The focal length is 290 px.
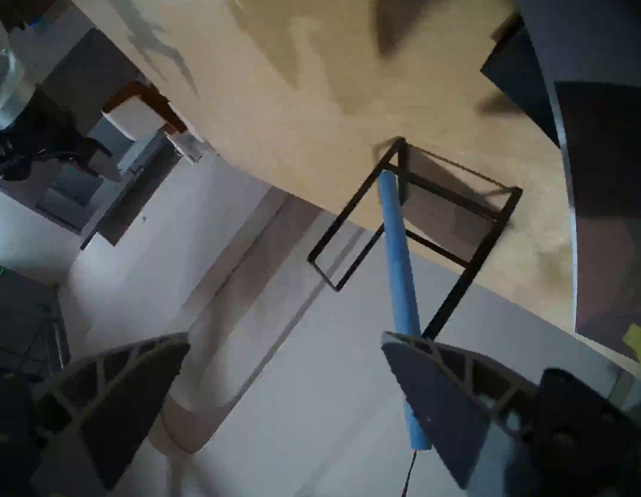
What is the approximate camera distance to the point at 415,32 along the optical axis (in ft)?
0.545

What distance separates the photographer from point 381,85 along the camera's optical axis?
0.226 m

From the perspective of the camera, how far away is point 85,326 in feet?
8.656

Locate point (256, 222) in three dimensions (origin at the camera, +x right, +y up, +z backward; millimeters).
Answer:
(-442, 189, -1999)

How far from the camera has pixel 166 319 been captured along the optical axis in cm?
183.8

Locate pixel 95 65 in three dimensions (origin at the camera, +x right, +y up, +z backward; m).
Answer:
(-2.385, 2.006, -2.533)

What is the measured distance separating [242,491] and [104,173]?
1464 mm

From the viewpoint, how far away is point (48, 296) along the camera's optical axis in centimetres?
350.7

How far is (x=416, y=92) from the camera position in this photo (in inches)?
8.28

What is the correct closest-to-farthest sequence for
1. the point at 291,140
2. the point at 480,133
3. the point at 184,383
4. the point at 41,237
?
the point at 480,133 < the point at 291,140 < the point at 184,383 < the point at 41,237

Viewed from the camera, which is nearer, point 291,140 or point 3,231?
point 291,140

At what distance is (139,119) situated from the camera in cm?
209.9

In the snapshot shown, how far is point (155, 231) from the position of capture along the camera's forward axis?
2.780 m

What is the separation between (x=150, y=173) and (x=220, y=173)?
1702 mm

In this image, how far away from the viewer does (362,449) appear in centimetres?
121.8

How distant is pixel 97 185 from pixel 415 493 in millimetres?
6302

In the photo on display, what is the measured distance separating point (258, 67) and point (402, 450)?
1432 millimetres

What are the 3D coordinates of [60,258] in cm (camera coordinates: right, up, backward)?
(-349.3, -11.9, -328.4)

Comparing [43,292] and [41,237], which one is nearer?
[41,237]

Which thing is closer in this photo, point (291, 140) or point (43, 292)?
point (291, 140)

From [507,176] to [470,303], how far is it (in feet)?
4.161

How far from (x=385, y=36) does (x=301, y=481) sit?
1440 mm

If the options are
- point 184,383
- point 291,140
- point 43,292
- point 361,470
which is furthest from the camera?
point 43,292
